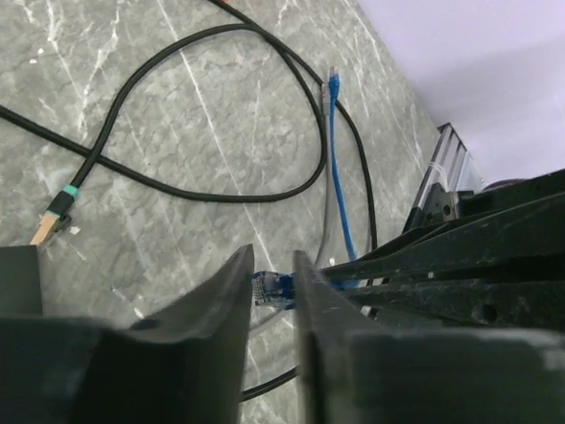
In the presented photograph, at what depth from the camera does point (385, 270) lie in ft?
0.541

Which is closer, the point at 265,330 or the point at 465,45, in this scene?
the point at 265,330

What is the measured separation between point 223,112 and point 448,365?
350 millimetres

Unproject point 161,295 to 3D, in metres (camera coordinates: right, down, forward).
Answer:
(-0.086, 0.060, 0.268)

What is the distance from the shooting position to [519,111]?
0.657 meters

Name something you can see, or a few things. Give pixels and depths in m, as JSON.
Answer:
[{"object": "plug", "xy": [270, 289], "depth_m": 0.149}]

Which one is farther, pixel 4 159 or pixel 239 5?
pixel 239 5

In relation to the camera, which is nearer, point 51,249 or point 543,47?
point 51,249

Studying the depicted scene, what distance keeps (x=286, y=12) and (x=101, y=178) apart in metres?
0.339

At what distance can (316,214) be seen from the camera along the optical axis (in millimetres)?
399

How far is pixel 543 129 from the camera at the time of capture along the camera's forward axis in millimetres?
658

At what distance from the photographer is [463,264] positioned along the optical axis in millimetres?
148

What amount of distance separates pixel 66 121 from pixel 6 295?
12.6cm

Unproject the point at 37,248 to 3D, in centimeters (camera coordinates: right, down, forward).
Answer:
(-14.8, 2.2, 22.7)

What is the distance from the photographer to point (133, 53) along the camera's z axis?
1.019 feet

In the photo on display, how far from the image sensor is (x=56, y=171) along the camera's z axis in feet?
0.810

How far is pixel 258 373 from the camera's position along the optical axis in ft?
0.987

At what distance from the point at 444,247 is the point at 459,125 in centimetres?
65.7
